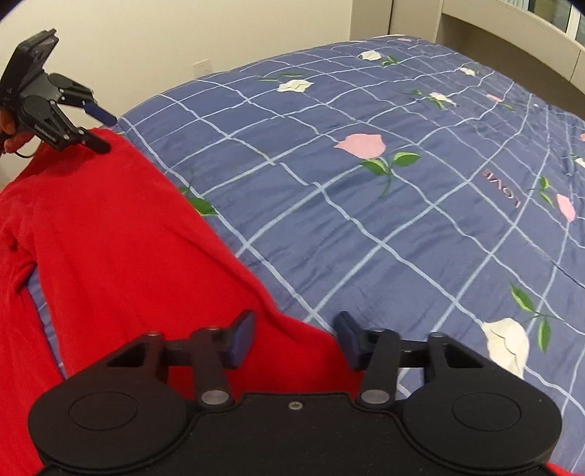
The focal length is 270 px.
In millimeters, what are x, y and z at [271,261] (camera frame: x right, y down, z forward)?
(-17, 6, 183)

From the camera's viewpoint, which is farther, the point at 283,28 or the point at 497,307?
the point at 283,28

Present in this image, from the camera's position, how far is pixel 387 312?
165 millimetres

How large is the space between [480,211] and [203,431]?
0.264 m

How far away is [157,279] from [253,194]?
0.102 meters

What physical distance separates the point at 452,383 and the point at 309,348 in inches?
3.80

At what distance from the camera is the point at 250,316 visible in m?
0.128

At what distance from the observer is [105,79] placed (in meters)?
0.671

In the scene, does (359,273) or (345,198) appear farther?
(345,198)

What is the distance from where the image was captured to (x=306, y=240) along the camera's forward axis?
19.2cm

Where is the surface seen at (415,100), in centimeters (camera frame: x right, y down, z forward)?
(17.0, -21.9, 32.2)

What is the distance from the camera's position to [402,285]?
0.174 meters

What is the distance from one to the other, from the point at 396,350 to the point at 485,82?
0.698m

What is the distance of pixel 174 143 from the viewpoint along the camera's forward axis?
26.1cm

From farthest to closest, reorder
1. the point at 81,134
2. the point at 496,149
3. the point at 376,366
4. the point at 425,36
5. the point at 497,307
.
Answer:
the point at 425,36 > the point at 496,149 > the point at 81,134 > the point at 497,307 > the point at 376,366

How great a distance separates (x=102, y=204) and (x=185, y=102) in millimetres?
195

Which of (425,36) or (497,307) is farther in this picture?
(425,36)

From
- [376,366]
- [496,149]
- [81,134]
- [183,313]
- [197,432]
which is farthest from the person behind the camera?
[496,149]

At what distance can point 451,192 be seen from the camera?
0.222m

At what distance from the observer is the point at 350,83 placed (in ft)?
1.122

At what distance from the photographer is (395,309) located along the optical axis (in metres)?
0.165

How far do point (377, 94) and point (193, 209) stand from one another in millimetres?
296

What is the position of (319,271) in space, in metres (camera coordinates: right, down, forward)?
(0.015, 0.012, 0.180)
